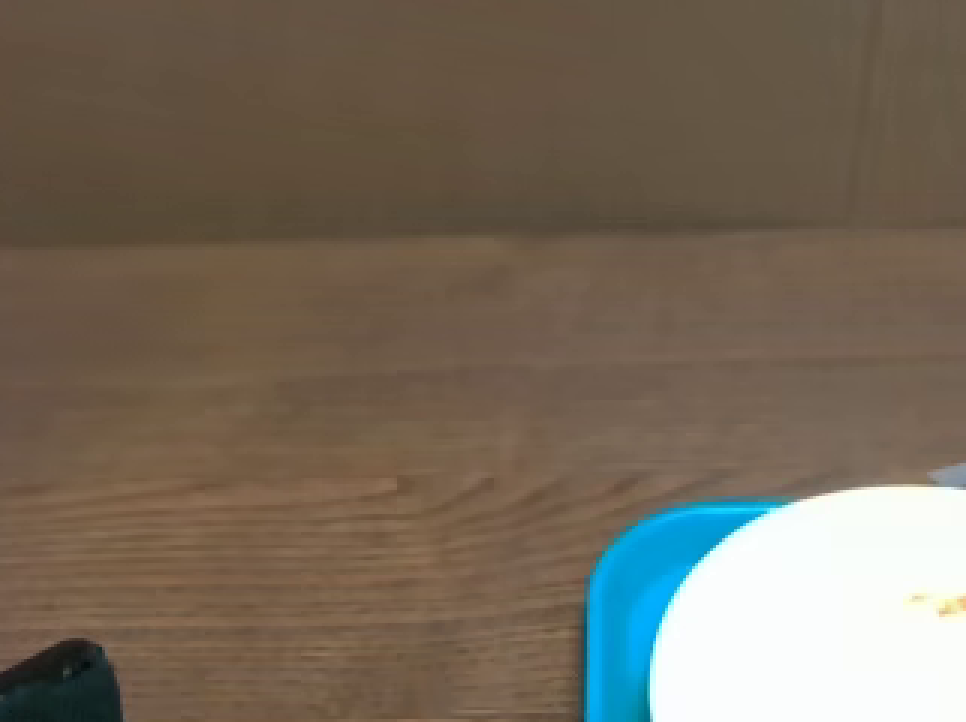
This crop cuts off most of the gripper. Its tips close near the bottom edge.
**How far away along the pointing direction is the white plate @ 853,702 from the gripper fingertips?
Options: 31.0 cm | 7.1 cm | 14.8 cm | 3.4 cm**
14.8 cm

**How much should the hand move up or down, in its own frame, to line up with the white plate @ 853,702?
Options: down by 15.5 cm | up by 15.5 cm**
down by 15.5 cm

**Give the lateral move that would center the gripper on the white plate @ 853,702.
Options: left by 7.9 cm | right by 7.9 cm**
right by 7.9 cm

